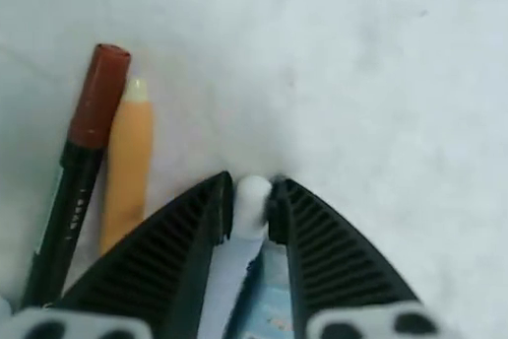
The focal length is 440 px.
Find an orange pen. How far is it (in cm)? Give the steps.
Location: (124, 165)
Edges: (107, 165), (149, 169)
Size in pixels = sqrt((149 - 107)**2 + (169 - 165)**2) = 42 px
Real size ~ 1.2 cm
Distance = focal length * real size / size in pixels = 440 * 1.2 / 42 = 12.6 cm
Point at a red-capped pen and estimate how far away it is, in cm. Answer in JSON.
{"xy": [95, 101], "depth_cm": 12.0}
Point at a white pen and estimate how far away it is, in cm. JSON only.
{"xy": [253, 201], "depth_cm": 13.3}
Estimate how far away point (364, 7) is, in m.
0.122
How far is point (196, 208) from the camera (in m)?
0.117
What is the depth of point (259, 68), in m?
0.127
